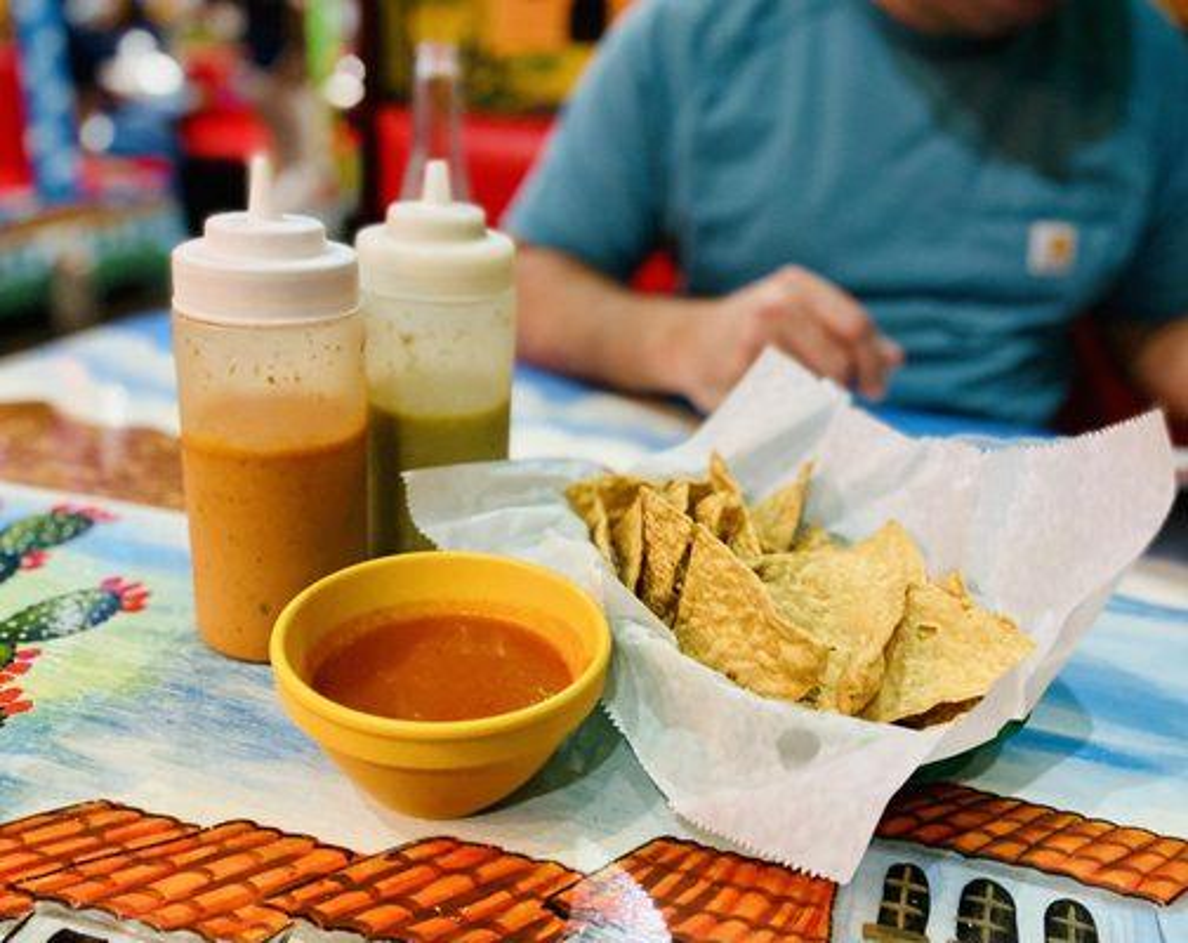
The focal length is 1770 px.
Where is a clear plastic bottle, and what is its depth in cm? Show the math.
Pixel: (267, 416)
Endpoints: (262, 161), (262, 656)
Apparent size = 656 - 161 = 495 px
Physical size: about 18.8 cm
Distance from the camera = focal length * physical size / apparent size = 1770 * 18.8 / 495 = 67.2 cm
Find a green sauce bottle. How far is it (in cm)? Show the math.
Pixel: (432, 345)
Endpoints: (413, 548), (446, 166)
Apparent size = sqrt((446 - 413)^2 + (548 - 166)^2) = 383 px
Physical size: about 15.6 cm
Distance from the camera = focal length * physical size / apparent size = 1770 * 15.6 / 383 = 72.1 cm
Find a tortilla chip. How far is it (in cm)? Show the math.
Pixel: (944, 654)
Endpoints: (863, 713), (1007, 618)
Apparent size = sqrt((1007 - 863)^2 + (713 - 618)^2) = 173 px
Physical size: about 6.3 cm
Distance from the camera = focal length * physical size / apparent size = 1770 * 6.3 / 173 = 64.5 cm
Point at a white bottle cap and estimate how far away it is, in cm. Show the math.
Pixel: (262, 265)
Endpoints: (173, 262), (357, 269)
Apparent size = sqrt((357 - 173)^2 + (269 - 262)^2) = 184 px
Physical size: about 6.7 cm
Distance from the camera = focal length * physical size / apparent size = 1770 * 6.7 / 184 = 64.5 cm
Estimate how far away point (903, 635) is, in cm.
65.6
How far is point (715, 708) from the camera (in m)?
0.620
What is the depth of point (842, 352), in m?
0.963
